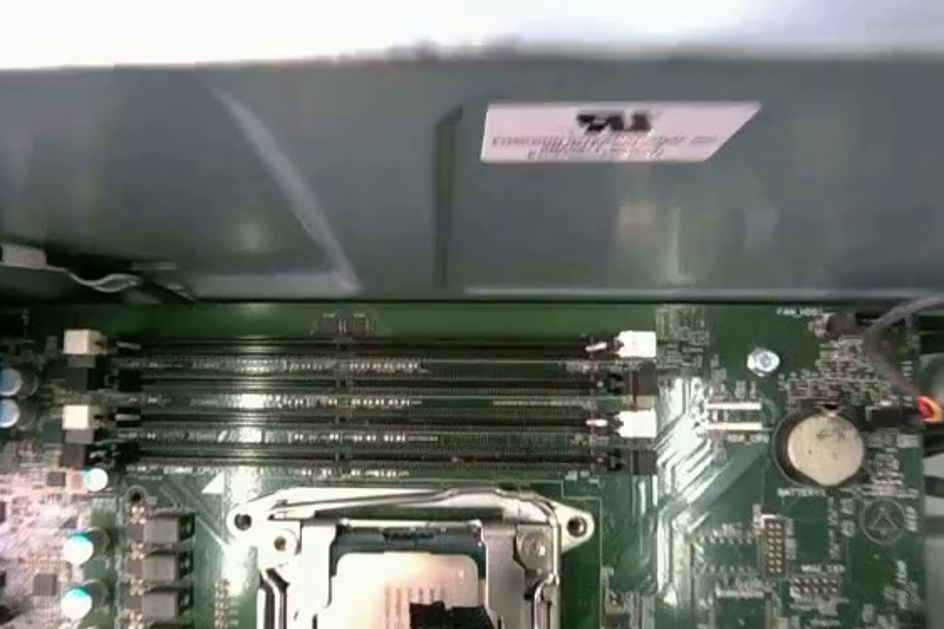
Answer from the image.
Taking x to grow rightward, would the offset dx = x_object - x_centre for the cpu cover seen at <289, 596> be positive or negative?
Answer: Negative
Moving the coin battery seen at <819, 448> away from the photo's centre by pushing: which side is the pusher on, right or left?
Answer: Left
